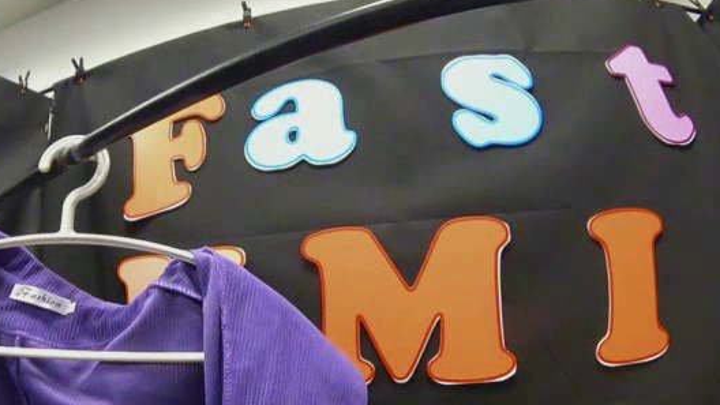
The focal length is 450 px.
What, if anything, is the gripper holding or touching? Nothing; no gripper is visible.
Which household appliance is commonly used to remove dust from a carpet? A vacuum cleaner
Can you measure the point at (437, 348) to the black rail at (408, 11)? No need to be exact. Reply in plain English. distance from the point at (437, 348) to the black rail at (408, 11) is roughly 666 millimeters
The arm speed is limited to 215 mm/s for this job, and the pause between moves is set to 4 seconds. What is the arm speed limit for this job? The arm speed limit is 215 mm/s.
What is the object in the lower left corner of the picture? It is a purple garment on a white hanger.
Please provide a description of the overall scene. A purple garment hangs on a white hanger from a black rail at the left. Behind it is a black backdrop, held by small clips along its top edge, with large decorative letters in orange, pale blue and pink. The upper row of letters reads "Fast", and the lower row is partly hidden by the garment.
